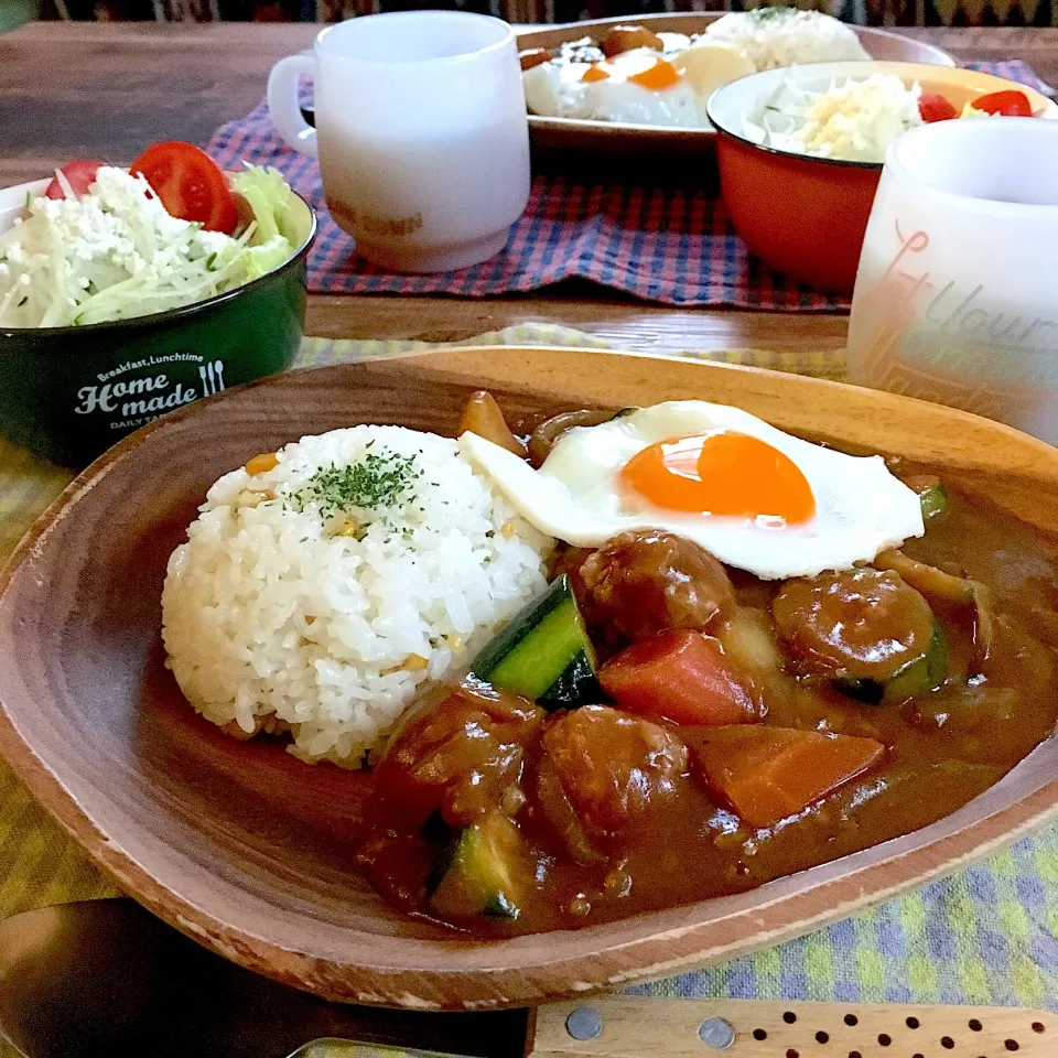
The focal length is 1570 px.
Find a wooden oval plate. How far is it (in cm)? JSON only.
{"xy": [677, 137], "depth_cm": 58.2}
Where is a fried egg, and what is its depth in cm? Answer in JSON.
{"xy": [711, 489], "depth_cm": 40.2}
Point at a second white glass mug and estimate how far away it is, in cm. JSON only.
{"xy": [413, 135], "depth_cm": 51.4}
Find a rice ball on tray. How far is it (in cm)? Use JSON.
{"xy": [341, 585], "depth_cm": 38.3}
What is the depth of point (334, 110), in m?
0.519
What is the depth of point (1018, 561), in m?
0.394
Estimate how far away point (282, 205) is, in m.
0.494
